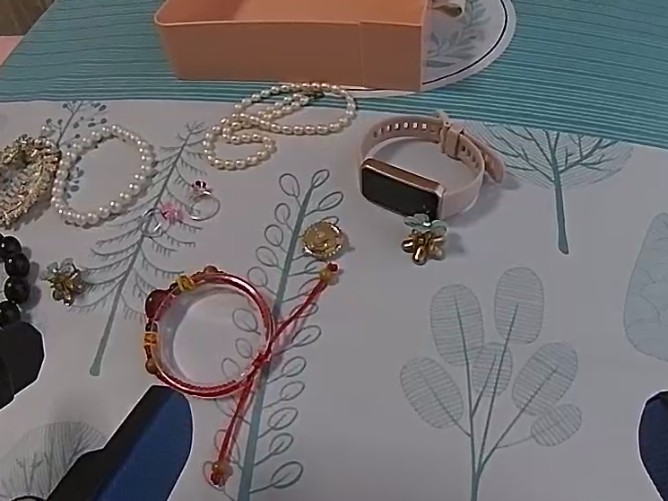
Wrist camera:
The side of the image the pink-strapped watch must move toward to reach the pink box at column 278, row 35 is the left.
Considering only the image's vertical axis, the way the pink-strapped watch lies from the pink box at column 278, row 35 is down.
